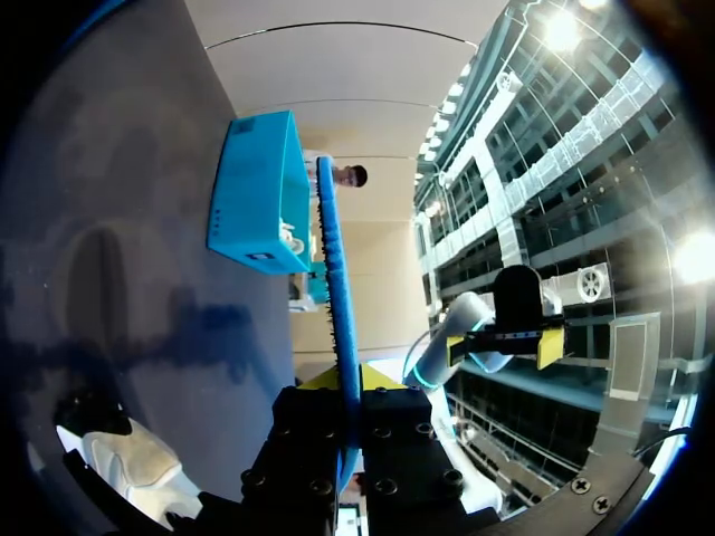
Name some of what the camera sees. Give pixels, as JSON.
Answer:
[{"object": "insole", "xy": [334, 280]}]

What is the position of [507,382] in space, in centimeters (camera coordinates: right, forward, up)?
(359.5, 430.4, -257.4)

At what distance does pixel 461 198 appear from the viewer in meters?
6.136

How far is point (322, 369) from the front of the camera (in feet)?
7.250

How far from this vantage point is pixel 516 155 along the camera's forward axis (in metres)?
4.166

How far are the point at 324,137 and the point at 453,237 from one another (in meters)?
5.298

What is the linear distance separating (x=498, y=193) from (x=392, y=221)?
341.8 cm

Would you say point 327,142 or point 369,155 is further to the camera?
point 369,155

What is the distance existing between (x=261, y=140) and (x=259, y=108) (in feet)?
5.513

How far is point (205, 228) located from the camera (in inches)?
13.73

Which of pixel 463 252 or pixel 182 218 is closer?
pixel 182 218

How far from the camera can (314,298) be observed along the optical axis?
207.7cm

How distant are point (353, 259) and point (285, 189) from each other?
1922 millimetres

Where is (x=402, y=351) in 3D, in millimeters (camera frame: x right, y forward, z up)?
(488, 2322, -803)

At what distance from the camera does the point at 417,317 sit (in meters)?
2.461

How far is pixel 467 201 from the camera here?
5930mm

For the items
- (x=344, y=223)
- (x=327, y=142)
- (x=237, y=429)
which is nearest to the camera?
(x=237, y=429)

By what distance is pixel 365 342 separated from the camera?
2.331m
